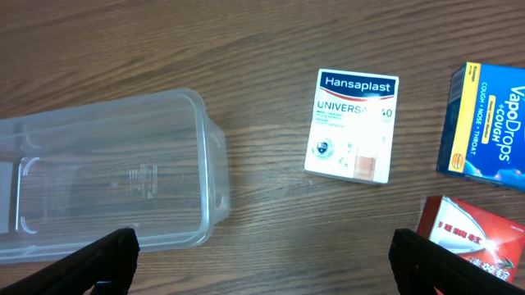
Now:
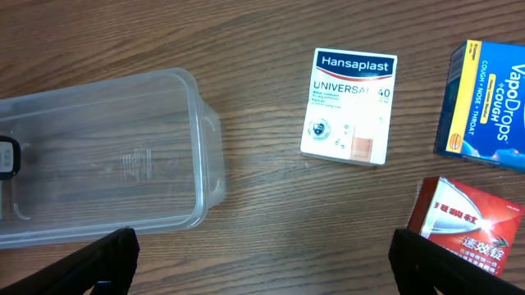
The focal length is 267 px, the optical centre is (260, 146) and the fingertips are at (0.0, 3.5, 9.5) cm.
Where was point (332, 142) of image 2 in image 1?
[336, 161]
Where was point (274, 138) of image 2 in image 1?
[278, 156]
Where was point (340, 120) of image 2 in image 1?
[344, 139]
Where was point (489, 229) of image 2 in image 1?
[494, 250]
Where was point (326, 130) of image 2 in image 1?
[330, 149]
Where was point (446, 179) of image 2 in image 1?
[449, 198]
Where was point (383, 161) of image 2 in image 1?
[386, 179]
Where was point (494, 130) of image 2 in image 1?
[495, 150]
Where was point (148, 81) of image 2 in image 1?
[156, 100]
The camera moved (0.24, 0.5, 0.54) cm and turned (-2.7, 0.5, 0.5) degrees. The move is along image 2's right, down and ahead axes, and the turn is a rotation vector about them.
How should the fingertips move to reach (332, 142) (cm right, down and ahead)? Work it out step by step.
In image 1: (336, 161)
Lens distortion: small
Corrected for the turn = (336, 161) rotated by (2.7, -0.5, -0.5) degrees = (333, 148)
Parallax in y = 148 - 142 = 6 px, too small to triangulate
Depth ~ 25.4 cm
Right of the camera = (x - centre x) * depth / focal length = (332 - 260) * 25.4 / 267 = 6.8 cm
Down from the camera = (y - centre y) * depth / focal length = (142 - 146) * 25.4 / 267 = -0.4 cm
Offset = (right, down, depth) - fingertips = (6.8, -0.4, 25.4) - (0.0, 3.5, 9.5) = (6.8, -3.9, 15.9) cm
Between the fingers? no
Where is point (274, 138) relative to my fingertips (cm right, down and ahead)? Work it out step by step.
In image 1: (278, 156)
Lens distortion: small
Corrected for the turn = (278, 156) rotated by (2.7, -0.5, -0.5) degrees = (276, 143)
Parallax in y = 143 - 138 = 5 px, too small to triangulate
Depth ~ 30.1 cm
Right of the camera = (x - centre x) * depth / focal length = (274 - 260) * 30.1 / 267 = 1.6 cm
Down from the camera = (y - centre y) * depth / focal length = (138 - 146) * 30.1 / 267 = -0.9 cm
Offset = (right, down, depth) - fingertips = (1.6, -0.9, 30.1) - (0.0, 3.5, 9.5) = (1.6, -4.4, 20.6) cm
Between the fingers? no
